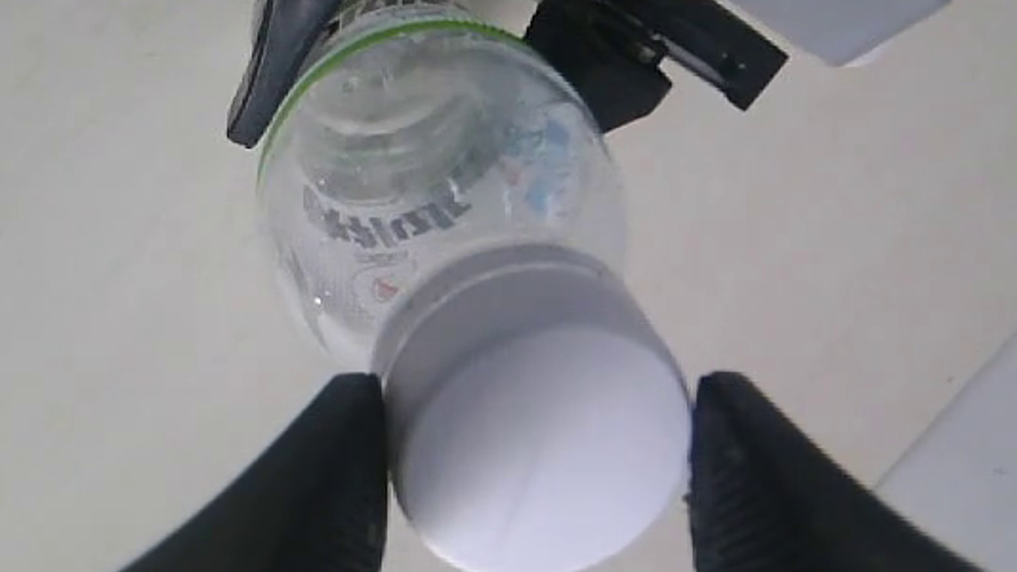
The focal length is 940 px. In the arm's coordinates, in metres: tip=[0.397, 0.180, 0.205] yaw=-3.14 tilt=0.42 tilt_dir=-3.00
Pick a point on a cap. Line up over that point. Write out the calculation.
Cap: pixel (533, 458)
Going straight down, the gripper lands at: (541, 446)
Offset right in the picture ≈ -0.006 m
Offset up in the picture ≈ 0.006 m
Picture right, in the arm's axes = (cos(yaw), sin(yaw)) = (cos(-3.14), sin(-3.14)) = (-1.000, -0.002)
Picture up, in the arm's axes = (-sin(yaw), cos(yaw)) = (0.002, -1.000)
Move = offset right × picture right + offset up × picture up = -0.006 × (-1.000, -0.002) + 0.006 × (0.002, -1.000) = (0.006, -0.006) m
New position = tip + move = (0.397, 0.180) + (0.006, -0.006) = (0.403, 0.174) m
Length of the move = √(0.006² + (-0.006)²) = 0.008 m
Lined up before moving (within 0.02 m)? 0.008 < 0.02, so yes
